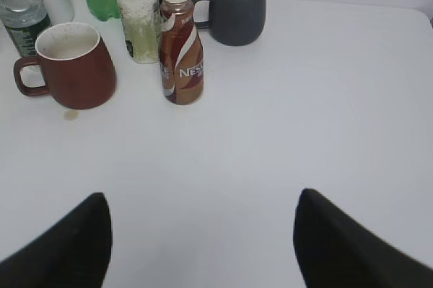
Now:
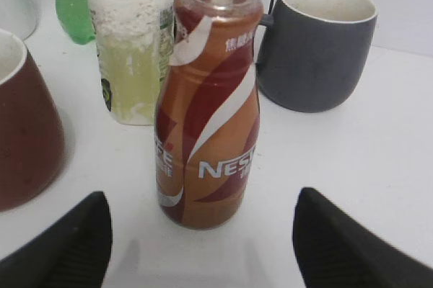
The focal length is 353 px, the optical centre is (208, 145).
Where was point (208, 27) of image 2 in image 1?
[174, 16]
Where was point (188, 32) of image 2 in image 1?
[167, 18]
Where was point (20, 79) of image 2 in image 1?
[100, 44]
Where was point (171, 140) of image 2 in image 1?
[167, 61]
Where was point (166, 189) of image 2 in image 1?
[167, 86]
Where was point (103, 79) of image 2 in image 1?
[127, 40]
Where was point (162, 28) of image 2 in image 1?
[154, 12]
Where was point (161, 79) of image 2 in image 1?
[157, 37]
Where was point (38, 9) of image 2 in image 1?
[70, 1]
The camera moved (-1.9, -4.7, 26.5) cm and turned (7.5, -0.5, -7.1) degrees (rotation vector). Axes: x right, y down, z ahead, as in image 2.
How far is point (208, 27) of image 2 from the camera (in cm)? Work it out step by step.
Match in image 1: (174, 16)
Lens distortion: small
Without the rotation = (174, 16) rotated by (-7.5, 0.5, 7.1) degrees = (191, 63)
Shift in y = 63 - 27 = 36 px
Pixels from centre = 63 - 145 = -82 px
Depth = (focal length * move down - pixels from centre * move ahead) / shift = (353 * (-4.7) - (-82) * 26.5) / 36 = (-1659.1 - (-2173)) / 36 = 513.9 / 36 = 14.3 cm
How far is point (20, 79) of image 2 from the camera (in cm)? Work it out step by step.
Match in image 1: (100, 44)
Lens distortion: small
Without the rotation = (100, 44) rotated by (-7.5, 0.5, 7.1) degrees = (117, 81)
Shift in x = 117 - 20 = 97 px
Pixels from centre = 117 - 208 = -91 px
Depth = (focal length * move right - pixels from centre * move ahead) / shift = (353 * (-1.9) - (-91) * 26.5) / 97 = (-670.7 - (-2411.5)) / 97 = 1740.8 / 97 = 17.9 cm
